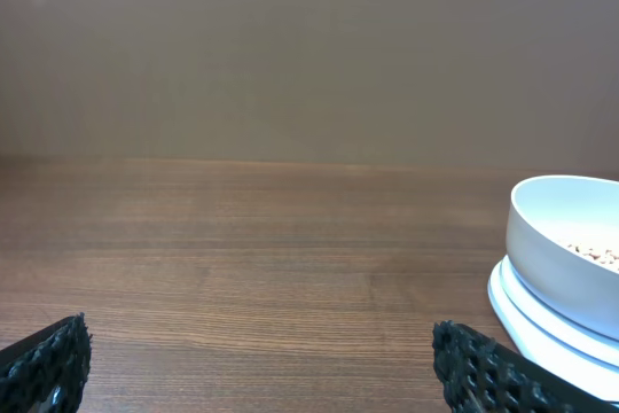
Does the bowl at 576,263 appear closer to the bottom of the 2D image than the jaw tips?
No
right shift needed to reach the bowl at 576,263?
Yes
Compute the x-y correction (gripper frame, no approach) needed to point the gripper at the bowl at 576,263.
Right 7.9 inches; down 2.6 inches
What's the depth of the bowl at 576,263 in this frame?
~9.4 inches
